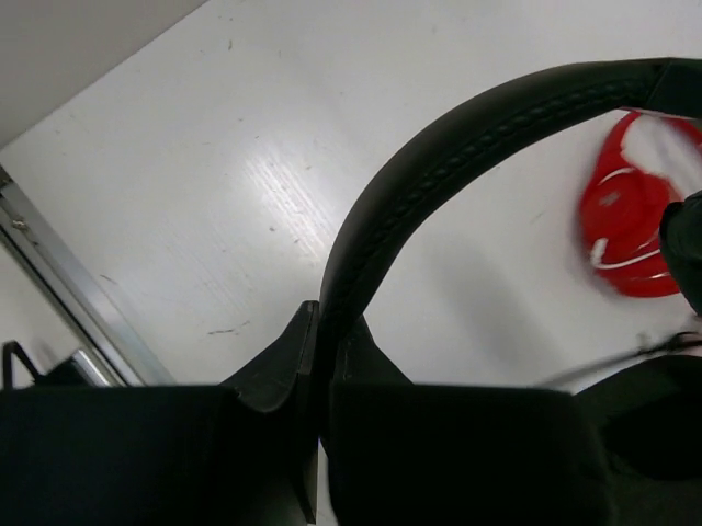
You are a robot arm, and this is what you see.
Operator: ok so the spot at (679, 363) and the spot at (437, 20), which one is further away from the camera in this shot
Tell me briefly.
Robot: The spot at (437, 20) is further away.
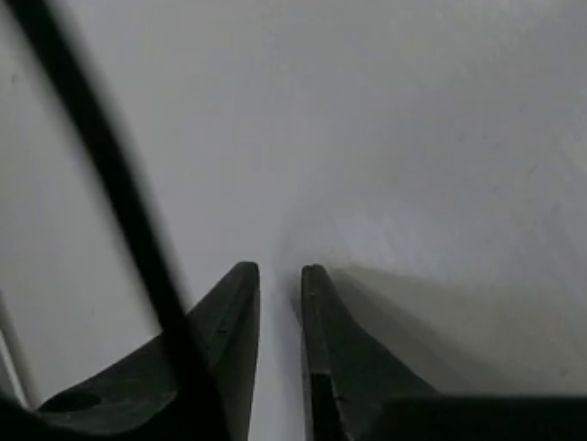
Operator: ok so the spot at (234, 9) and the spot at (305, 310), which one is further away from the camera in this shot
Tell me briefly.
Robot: The spot at (234, 9) is further away.
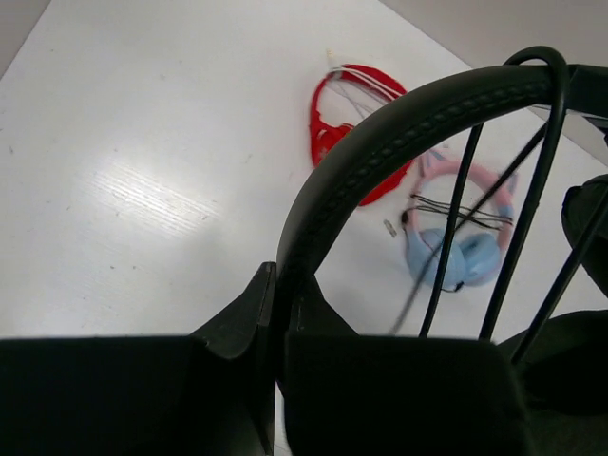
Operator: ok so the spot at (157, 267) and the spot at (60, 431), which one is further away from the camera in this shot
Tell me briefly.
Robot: The spot at (157, 267) is further away.
